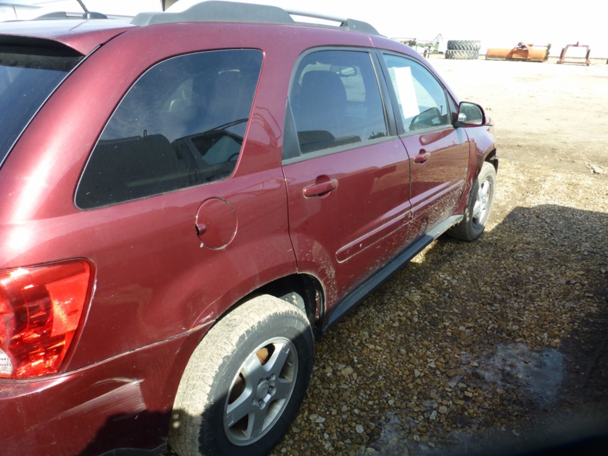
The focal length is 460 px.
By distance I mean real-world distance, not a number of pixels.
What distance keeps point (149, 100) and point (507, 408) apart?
2.33 meters

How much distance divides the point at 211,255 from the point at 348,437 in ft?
4.18

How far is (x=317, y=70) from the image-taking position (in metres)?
2.26

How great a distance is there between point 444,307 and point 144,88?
2.68 meters

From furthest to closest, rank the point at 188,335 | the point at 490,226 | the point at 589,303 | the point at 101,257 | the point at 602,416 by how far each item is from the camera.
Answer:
the point at 490,226, the point at 589,303, the point at 602,416, the point at 188,335, the point at 101,257

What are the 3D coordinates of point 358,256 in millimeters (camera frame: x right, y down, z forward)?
(300, 156, 2533)

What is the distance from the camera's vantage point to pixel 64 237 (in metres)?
1.28

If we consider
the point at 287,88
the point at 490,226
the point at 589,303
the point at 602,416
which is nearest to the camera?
the point at 287,88

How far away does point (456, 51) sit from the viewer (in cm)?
2532

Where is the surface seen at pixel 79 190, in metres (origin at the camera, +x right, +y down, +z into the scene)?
(-0.66, -0.11, 1.34)

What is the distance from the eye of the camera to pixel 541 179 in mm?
6612

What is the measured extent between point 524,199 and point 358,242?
419cm

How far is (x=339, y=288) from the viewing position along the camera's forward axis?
96.4 inches

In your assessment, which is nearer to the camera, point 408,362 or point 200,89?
point 200,89

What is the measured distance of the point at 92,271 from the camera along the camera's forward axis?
1330 millimetres

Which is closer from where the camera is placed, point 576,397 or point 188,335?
point 188,335

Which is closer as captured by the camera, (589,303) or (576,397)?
(576,397)

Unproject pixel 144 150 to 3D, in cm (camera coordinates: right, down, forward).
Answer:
(-53, -26, 151)

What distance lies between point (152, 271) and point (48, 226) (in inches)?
12.9

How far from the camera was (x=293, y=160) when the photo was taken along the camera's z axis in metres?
2.00

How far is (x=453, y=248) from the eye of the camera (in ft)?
14.6

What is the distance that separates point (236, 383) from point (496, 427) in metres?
1.39

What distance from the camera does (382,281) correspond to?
284 centimetres
